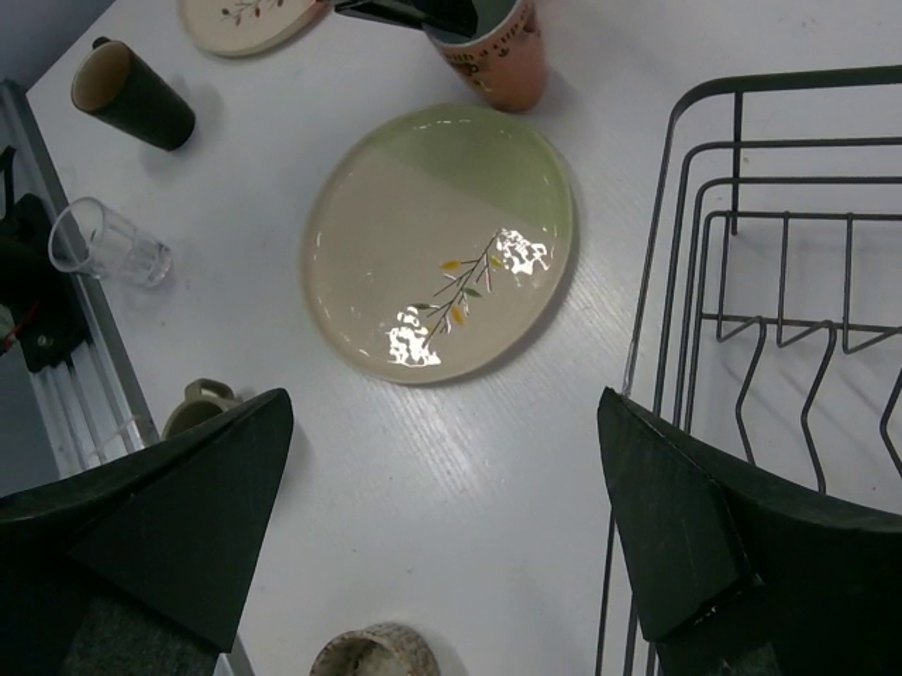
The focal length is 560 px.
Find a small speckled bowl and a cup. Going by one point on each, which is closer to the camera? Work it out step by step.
Small speckled bowl: pixel (386, 648), depth ≈ 34.2 cm
Cup: pixel (117, 88), depth ≈ 45.4 cm
Comparison: 34.2 < 45.4
Answer: small speckled bowl
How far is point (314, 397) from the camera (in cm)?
40.9
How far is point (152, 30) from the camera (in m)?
0.588
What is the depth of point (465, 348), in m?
0.369
